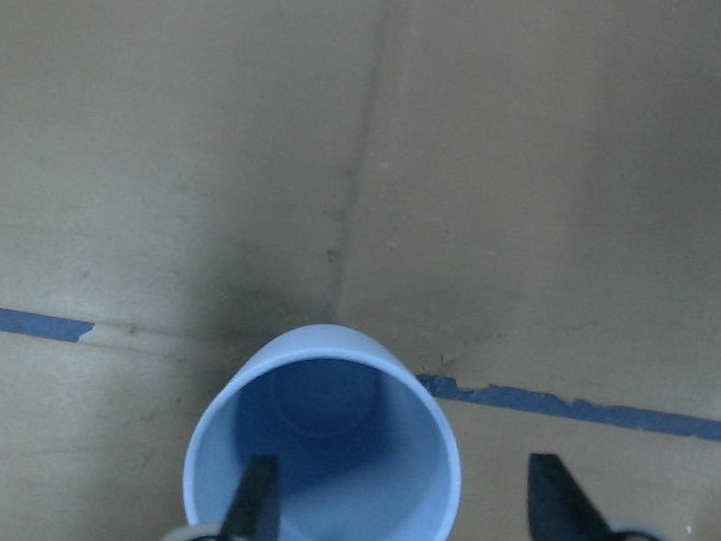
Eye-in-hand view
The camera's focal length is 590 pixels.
Operator: The point at <236, 444> and the point at <221, 256>: which one is nearer to the camera?
Robot: The point at <236, 444>
Operator: Tell me how far into the scene the point at <193, 456> sits, measured from the camera. (Unit: centimeters)
Robot: 16.2cm
Operator: Is distance camera to the point at <216, 360> smaller than 10cm? Write 1 for yes and 0 for no.
Robot: 0
Operator: Please report the distance between the lens and the point at <436, 324>. (Unit: centimeters)
Robot: 27.0cm
Operator: At what distance from the camera does the point at <198, 330> appear? (Unit: centimeters)
Robot: 26.6cm
Operator: From the camera's point of view, is the point at <300, 337> more than 30cm away? Write 1 for yes and 0 for no.
Robot: 0
